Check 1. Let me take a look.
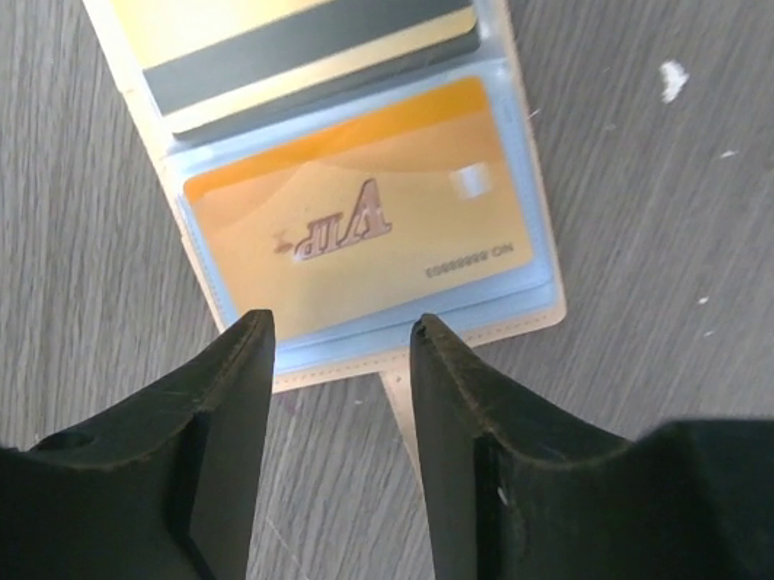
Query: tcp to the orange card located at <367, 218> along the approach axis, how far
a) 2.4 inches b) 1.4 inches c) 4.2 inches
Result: b)
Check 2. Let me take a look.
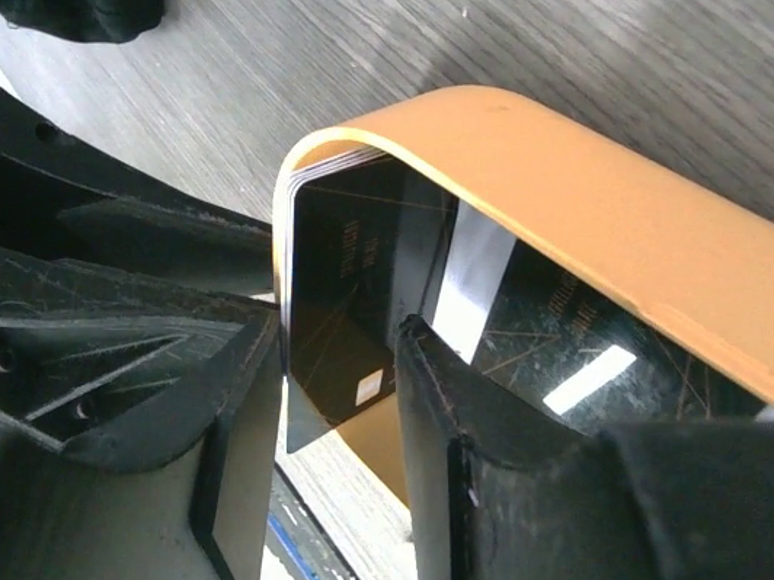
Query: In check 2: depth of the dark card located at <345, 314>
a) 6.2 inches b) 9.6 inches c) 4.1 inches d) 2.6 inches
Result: a)
